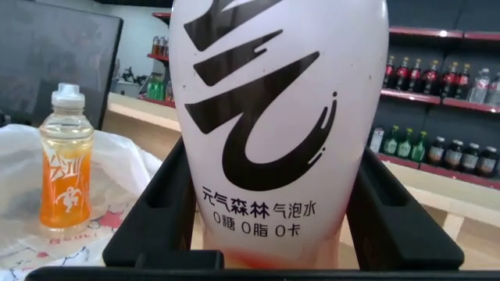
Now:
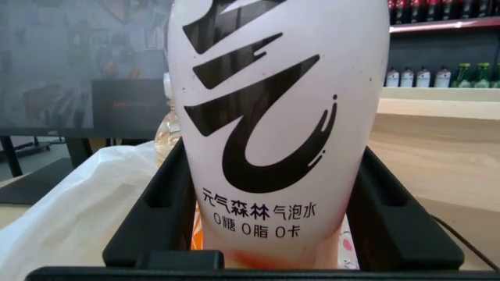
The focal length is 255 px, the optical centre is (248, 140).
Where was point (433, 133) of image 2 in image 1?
hidden
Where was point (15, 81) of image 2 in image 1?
out of view
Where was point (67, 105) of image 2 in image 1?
[18, 93]
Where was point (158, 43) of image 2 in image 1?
[93, 64]
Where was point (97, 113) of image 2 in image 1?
[38, 104]
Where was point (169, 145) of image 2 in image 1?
[41, 129]
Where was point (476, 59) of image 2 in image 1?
[407, 124]
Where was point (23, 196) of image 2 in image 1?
out of view
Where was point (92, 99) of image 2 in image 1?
[38, 93]
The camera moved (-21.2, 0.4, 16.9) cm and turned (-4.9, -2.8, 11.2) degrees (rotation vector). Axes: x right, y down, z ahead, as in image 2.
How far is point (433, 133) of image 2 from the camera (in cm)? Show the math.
Same point in image 1: hidden, so can't triangulate
Estimated depth ≈ 37.3 cm
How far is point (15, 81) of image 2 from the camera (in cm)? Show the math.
Same point in image 1: out of view, so can't triangulate
Estimated depth ≈ 44.9 cm
